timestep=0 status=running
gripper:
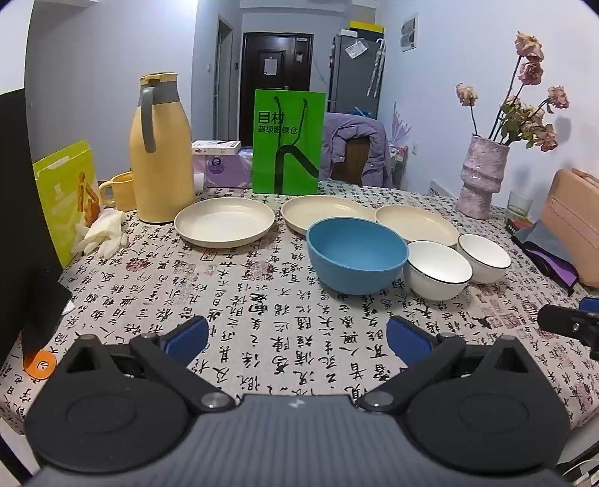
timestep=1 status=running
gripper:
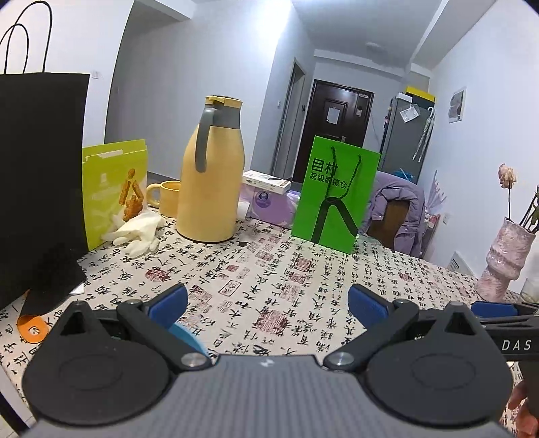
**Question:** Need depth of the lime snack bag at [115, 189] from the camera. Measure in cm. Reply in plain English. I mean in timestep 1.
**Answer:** The range from the camera to the lime snack bag at [115, 189] is 44.3cm.

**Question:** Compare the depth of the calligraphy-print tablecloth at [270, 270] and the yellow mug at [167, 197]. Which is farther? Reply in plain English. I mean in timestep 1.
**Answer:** Given the calligraphy-print tablecloth at [270, 270] and the yellow mug at [167, 197], the farther one from the lens is the yellow mug.

